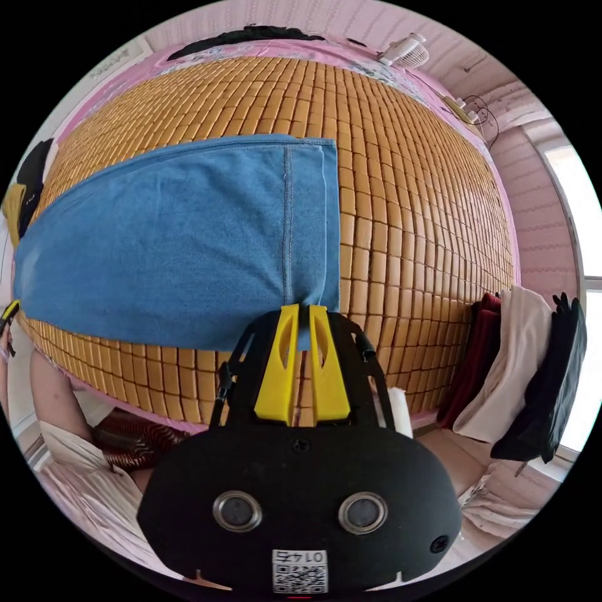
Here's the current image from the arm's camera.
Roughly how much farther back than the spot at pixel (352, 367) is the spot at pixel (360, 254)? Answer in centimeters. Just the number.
12.8
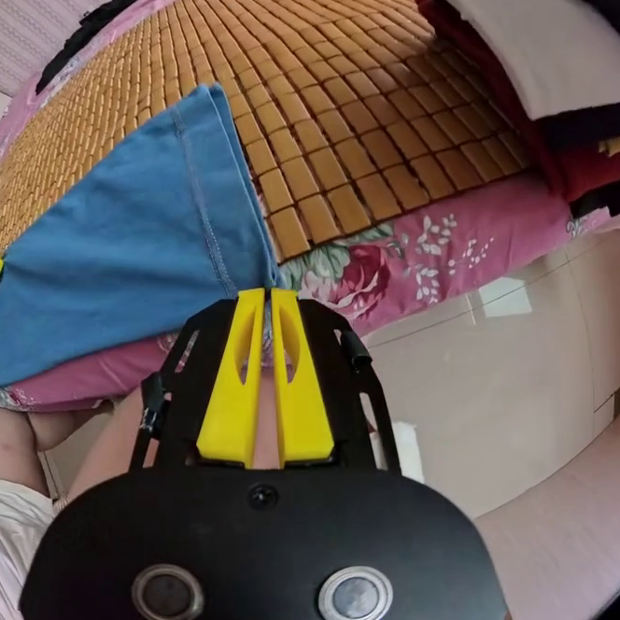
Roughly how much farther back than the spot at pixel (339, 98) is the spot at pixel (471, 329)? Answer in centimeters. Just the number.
47.6
